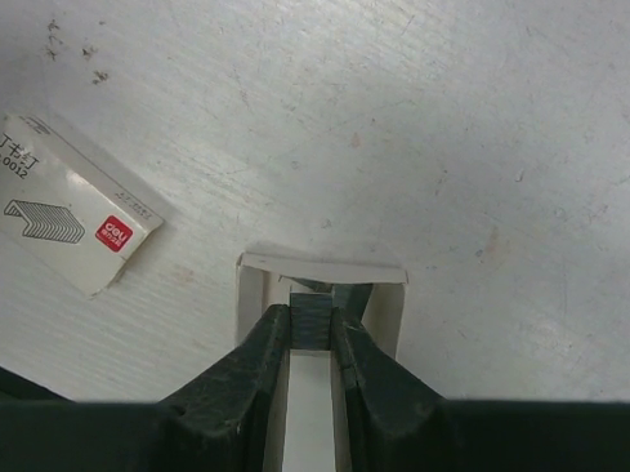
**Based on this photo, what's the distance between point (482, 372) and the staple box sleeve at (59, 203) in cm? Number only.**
14.5

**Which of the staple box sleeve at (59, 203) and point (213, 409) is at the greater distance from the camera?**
staple box sleeve at (59, 203)

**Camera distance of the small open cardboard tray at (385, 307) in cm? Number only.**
16.5

